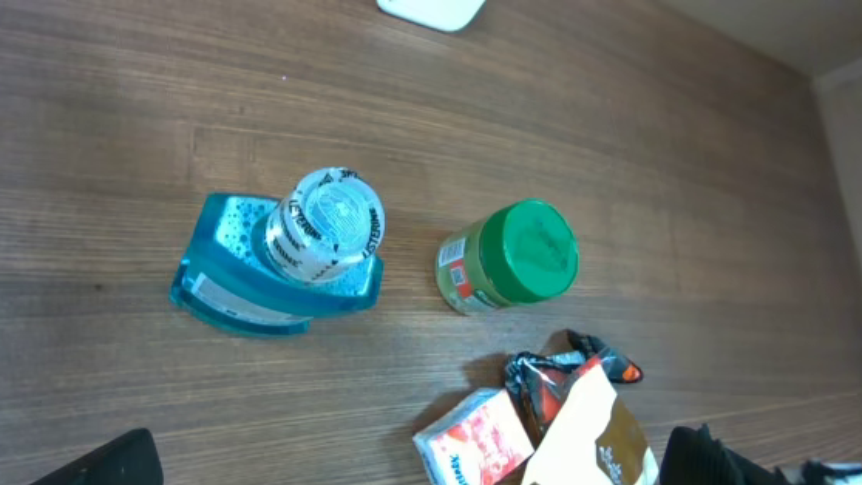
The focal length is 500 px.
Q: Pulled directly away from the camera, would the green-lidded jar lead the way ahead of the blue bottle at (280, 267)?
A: yes
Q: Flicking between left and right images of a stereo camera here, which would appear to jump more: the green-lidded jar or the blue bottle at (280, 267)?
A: the blue bottle
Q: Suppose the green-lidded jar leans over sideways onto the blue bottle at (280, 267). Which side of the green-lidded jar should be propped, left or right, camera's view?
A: left
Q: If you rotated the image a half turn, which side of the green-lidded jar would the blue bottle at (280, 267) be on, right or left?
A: right
